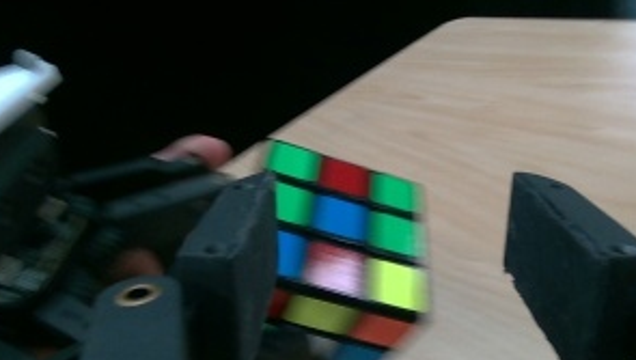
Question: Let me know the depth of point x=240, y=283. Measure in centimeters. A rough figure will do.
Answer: about 7 cm

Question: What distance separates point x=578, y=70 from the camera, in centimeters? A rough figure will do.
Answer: about 41 cm

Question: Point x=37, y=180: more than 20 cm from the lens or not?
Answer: no

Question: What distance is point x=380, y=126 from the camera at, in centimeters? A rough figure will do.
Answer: about 46 cm

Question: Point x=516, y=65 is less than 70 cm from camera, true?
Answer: yes

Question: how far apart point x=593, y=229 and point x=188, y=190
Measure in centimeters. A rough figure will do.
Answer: about 16 cm

